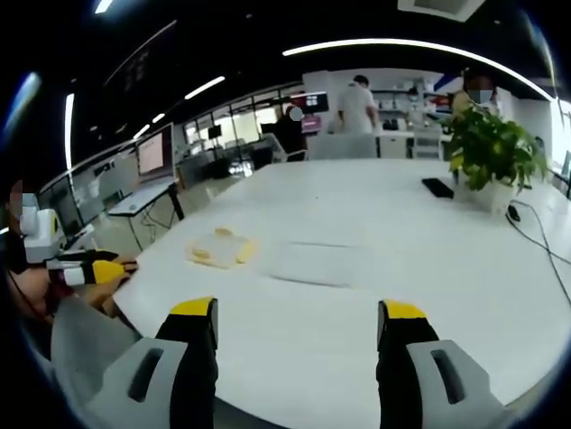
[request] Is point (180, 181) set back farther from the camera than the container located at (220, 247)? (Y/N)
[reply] Y.
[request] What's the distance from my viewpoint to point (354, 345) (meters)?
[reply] Roughly 0.191 meters.
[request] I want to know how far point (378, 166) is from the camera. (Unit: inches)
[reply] Roughly 33.8 inches.
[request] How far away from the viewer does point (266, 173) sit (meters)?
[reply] Roughly 1.065 meters.
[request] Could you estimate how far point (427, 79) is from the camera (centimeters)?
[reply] Roughly 325.8 centimeters.
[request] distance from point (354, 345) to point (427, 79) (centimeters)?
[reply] Roughly 638.1 centimeters.
